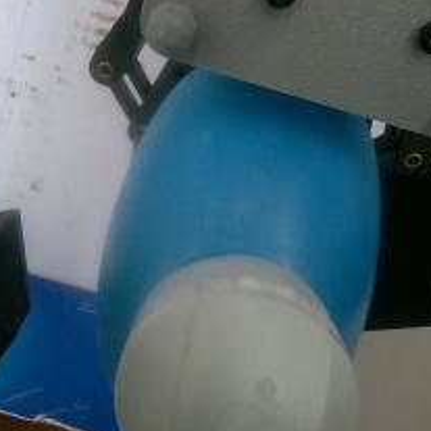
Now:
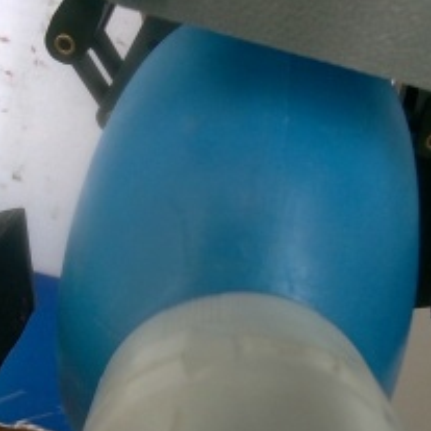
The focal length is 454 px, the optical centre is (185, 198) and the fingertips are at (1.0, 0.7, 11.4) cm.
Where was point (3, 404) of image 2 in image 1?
[24, 399]
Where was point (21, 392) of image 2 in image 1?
[40, 388]
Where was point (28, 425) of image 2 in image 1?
[46, 419]
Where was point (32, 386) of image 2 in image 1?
[47, 383]
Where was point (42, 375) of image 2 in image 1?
[56, 373]
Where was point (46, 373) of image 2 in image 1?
[60, 371]
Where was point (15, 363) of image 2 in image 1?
[31, 361]
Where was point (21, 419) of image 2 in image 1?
[40, 413]
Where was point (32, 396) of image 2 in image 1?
[49, 392]
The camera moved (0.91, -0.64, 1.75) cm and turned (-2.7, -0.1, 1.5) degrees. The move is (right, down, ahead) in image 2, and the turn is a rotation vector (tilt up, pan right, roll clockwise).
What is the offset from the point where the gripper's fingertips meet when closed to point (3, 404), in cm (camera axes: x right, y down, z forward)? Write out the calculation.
Same point in image 1: (24, 399)
Lens distortion: small
With the camera's turn undone = (24, 399) rotated by (2.7, 0.1, -1.5) degrees = (33, 378)
Parallax in x = 33 - 3 = 30 px
Pixels from centre = 33 - 185 = -152 px
Depth = (focal length * move right - pixels from centre * move ahead) / parallax = (454 * 0.91 - (-152) * 1.75) / 30 = (413.14 - (-266)) / 30 = 679.14 / 30 = 22.6 cm
Right of the camera: about -9.2 cm
Down from the camera: about 10.4 cm
From the fingertips = (right, down, depth) - fingertips = (-9.2, 10.4, 22.6) - (1.0, 0.7, 11.4) = (-10.2, 9.7, 11.2) cm
Would closing now pinch that exact spot? no
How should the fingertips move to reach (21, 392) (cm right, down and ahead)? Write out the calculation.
Same point in image 1: (40, 388)
Lens distortion: small
With the camera's turn undone = (40, 388) rotated by (2.7, 0.1, -1.5) degrees = (48, 367)
Parallax in x = 48 - 21 = 27 px
Pixels from centre = 48 - 185 = -137 px
Depth = (focal length * move right - pixels from centre * move ahead) / parallax = (454 * 0.91 - (-137) * 1.75) / 27 = (413.14 - (-239.75)) / 27 = 652.89 / 27 = 24.2 cm
Right of the camera: about -8.8 cm
Down from the camera: about 10.5 cm
From the fingertips = (right, down, depth) - fingertips = (-8.8, 10.5, 24.2) - (1.0, 0.7, 11.4) = (-9.8, 9.8, 12.8) cm
Would closing now pinch that exact spot? no
